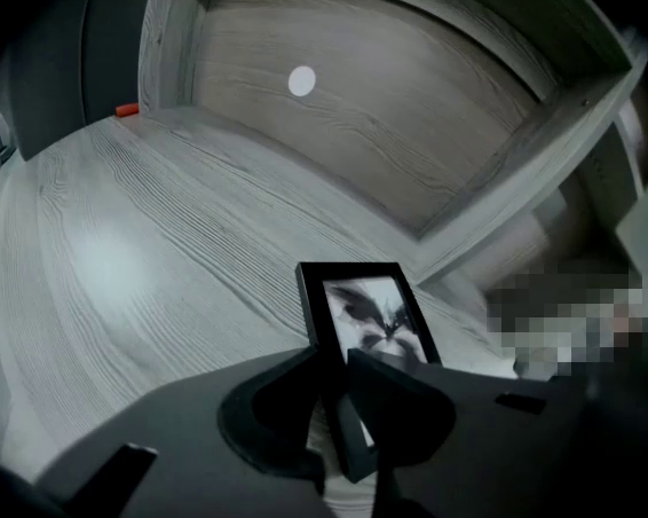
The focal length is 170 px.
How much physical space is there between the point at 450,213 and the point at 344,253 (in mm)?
179

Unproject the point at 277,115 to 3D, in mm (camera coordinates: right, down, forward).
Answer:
(-83, -253, 250)

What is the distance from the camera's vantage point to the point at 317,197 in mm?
215

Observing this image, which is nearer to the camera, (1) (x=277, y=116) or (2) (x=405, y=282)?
(2) (x=405, y=282)

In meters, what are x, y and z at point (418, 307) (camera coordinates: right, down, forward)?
(0.088, 0.045, 0.145)

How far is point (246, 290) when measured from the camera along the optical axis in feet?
0.380

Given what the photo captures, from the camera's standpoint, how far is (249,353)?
93mm

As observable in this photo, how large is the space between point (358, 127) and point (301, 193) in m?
0.139

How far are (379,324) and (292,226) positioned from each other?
0.395ft

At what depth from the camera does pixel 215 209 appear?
0.145 metres

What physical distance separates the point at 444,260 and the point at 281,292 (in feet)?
0.559

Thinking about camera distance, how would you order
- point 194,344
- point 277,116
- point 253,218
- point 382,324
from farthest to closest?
point 277,116, point 253,218, point 382,324, point 194,344

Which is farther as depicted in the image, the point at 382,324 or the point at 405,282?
the point at 405,282

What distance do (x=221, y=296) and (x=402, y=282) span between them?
0.152m

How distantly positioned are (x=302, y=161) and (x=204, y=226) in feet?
0.663

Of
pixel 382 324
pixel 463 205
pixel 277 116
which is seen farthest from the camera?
pixel 277 116

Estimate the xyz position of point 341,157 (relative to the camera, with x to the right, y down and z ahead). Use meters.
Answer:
(0.028, -0.167, 0.260)

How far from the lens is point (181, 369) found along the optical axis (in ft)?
0.235

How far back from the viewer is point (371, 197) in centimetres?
28.1

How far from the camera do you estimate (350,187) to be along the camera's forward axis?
0.894 ft

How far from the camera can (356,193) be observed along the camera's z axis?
26.9 cm

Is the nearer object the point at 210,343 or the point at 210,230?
the point at 210,343

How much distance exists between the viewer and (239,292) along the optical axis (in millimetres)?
113
